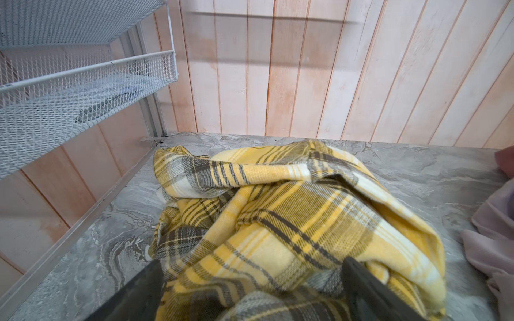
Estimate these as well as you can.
Need the left-right offset of the cloth at (270, 212) wrt the fingertips. In inches, please. Tell me briefly.
Estimate: 0.6 in to the right.
fingertips to the cloth at (270, 212), forward component along the gripper's pointing direction only? In inches, please. Tell me briefly.
1.6 in or so.
